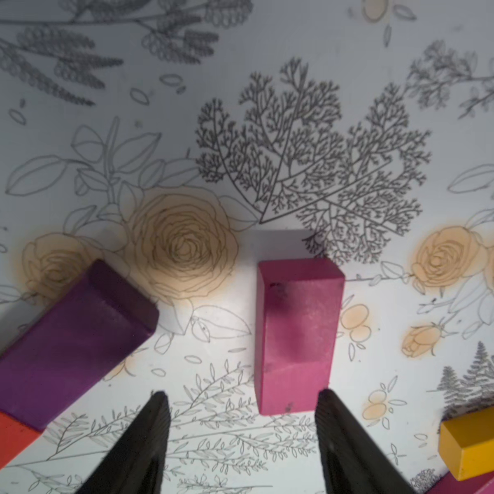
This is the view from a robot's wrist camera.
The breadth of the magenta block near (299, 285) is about 0.029 metres.
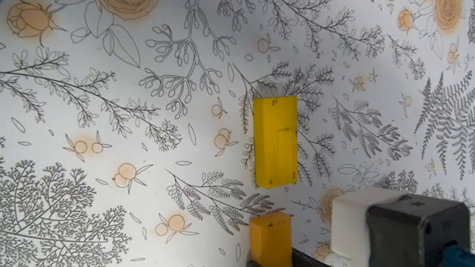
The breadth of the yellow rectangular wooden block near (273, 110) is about 0.032 metres.
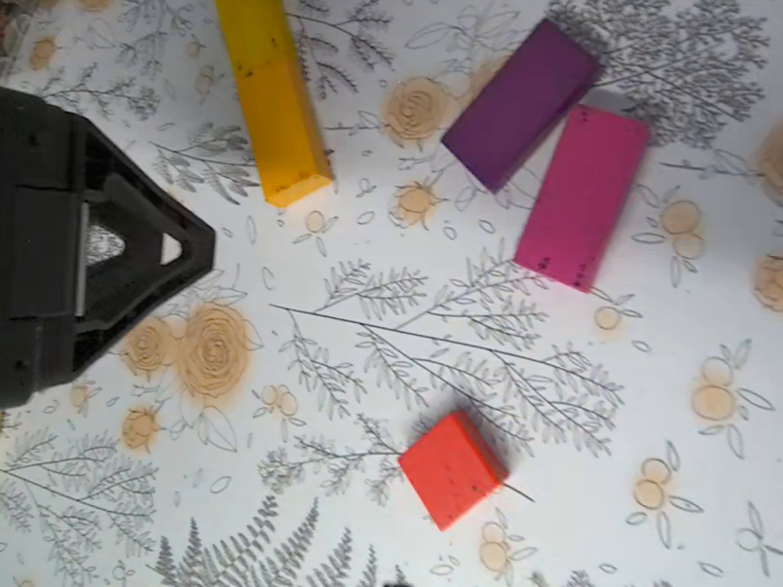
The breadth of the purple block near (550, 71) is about 0.029 metres.
